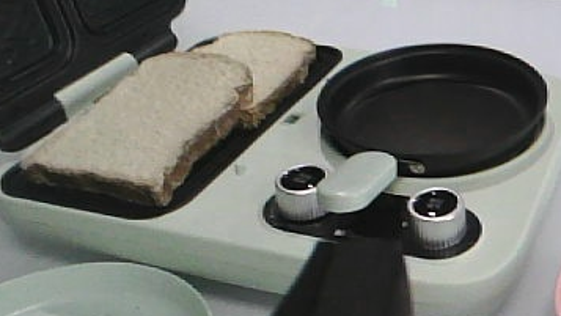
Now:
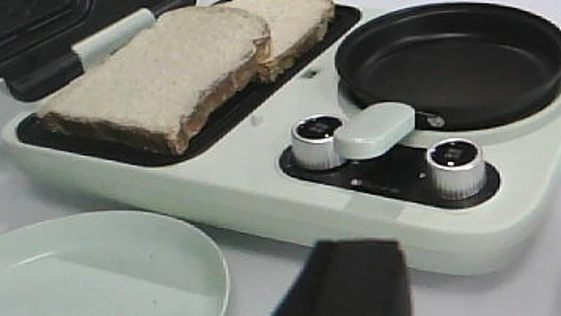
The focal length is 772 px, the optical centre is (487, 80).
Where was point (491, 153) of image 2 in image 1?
[471, 200]
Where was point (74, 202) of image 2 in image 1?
[60, 254]
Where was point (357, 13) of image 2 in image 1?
[337, 53]
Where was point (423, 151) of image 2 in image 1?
[405, 200]
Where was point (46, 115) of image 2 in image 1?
[30, 166]
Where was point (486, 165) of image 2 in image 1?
[467, 213]
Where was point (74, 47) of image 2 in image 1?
[57, 95]
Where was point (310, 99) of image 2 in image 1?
[293, 146]
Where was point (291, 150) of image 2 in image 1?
[275, 200]
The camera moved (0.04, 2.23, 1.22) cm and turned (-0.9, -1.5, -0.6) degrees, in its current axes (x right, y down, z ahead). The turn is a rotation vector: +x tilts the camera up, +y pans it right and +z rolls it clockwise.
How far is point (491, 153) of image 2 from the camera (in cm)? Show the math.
In image 1: (471, 200)
Lens distortion: small
With the camera's turn undone = (471, 200) rotated by (0.9, 1.5, 0.6) degrees = (490, 188)
Shift in y = 188 - 153 = 35 px
Pixels from centre = 188 - 80 = 108 px
Depth = (focal length · move down - pixels from centre · move ahead) / shift = (772 · 2.23 - 108 · 1.22) / 35 = (1721.56 - 131.76) / 35 = 1589.8 / 35 = 45.4 cm
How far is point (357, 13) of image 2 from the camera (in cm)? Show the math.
In image 1: (337, 53)
Lens distortion: small
With the camera's turn undone = (337, 53) rotated by (0.9, 1.5, 0.6) degrees = (358, 40)
Shift in y = 40 - 13 = 27 px
Pixels from centre = 40 - 80 = -40 px
Depth = (focal length · move down - pixels from centre · move ahead) / shift = (772 · 2.23 - (-40) · 1.22) / 27 = (1721.56 - (-48.8)) / 27 = 1770.36 / 27 = 65.6 cm
